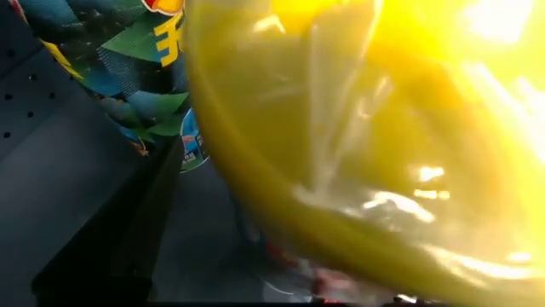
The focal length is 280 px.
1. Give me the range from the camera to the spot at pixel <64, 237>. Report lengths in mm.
222 millimetres or so.
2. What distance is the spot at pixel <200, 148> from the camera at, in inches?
9.0 inches or so.
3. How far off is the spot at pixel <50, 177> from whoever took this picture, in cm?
24.3 centimetres or so.
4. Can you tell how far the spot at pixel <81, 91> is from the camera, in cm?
Looks like 28.3 centimetres.
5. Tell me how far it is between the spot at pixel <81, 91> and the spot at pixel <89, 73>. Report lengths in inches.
My estimate is 7.2 inches.
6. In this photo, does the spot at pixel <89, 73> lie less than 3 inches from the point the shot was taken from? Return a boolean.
False
